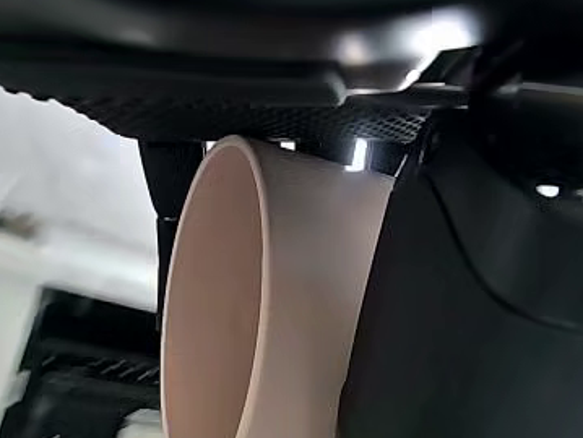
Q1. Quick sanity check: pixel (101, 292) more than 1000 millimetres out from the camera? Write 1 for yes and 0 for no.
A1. 0

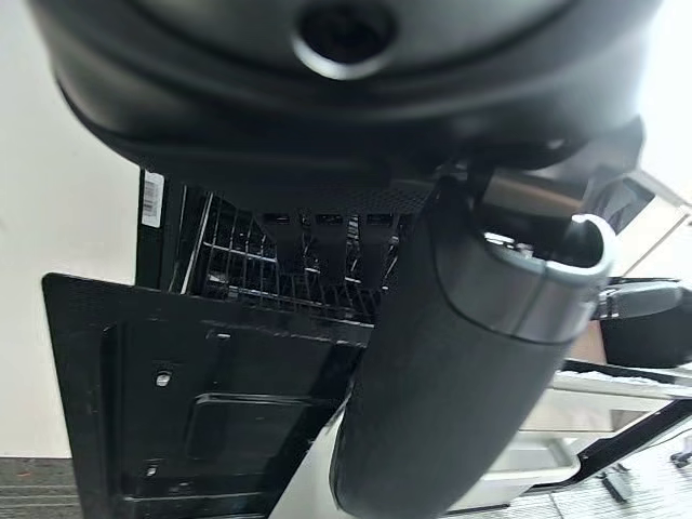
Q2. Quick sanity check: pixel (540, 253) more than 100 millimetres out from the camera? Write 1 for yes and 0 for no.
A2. 0

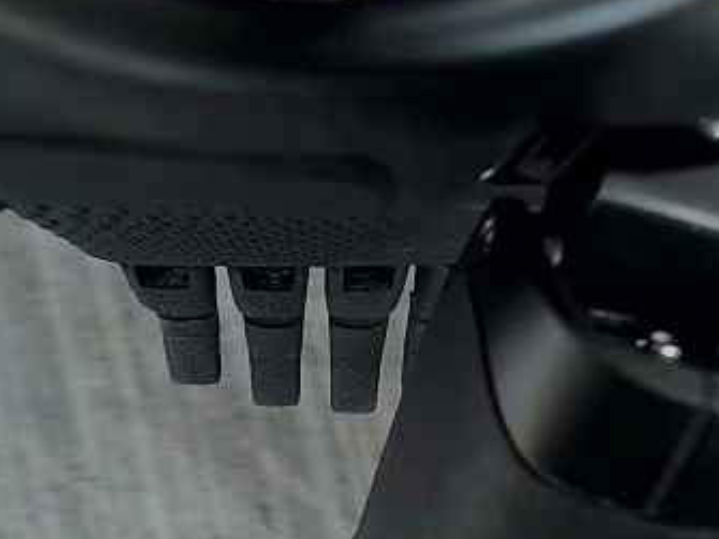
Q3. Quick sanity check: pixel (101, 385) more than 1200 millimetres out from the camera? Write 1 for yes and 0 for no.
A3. 0

